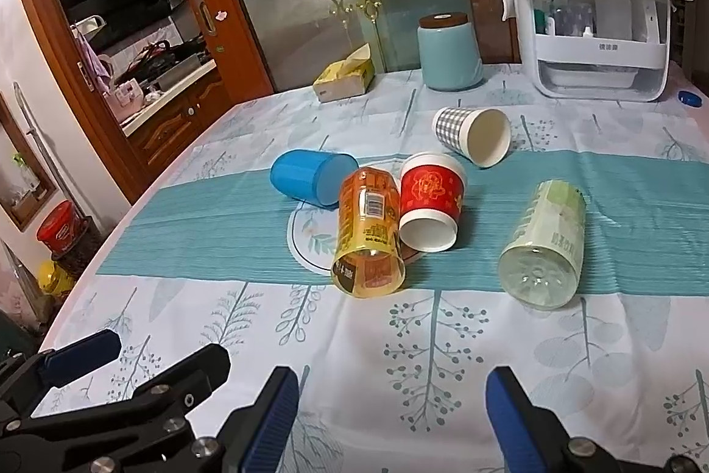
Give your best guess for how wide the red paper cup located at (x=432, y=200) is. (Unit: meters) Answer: 0.057
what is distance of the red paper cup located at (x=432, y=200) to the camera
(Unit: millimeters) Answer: 326
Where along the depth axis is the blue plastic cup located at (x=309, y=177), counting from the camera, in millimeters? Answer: 404
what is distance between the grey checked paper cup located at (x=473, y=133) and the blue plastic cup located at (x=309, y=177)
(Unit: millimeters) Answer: 195
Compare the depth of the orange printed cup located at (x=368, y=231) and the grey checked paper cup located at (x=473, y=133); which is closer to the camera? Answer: orange printed cup
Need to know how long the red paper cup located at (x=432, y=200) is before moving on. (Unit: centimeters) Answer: 9.5
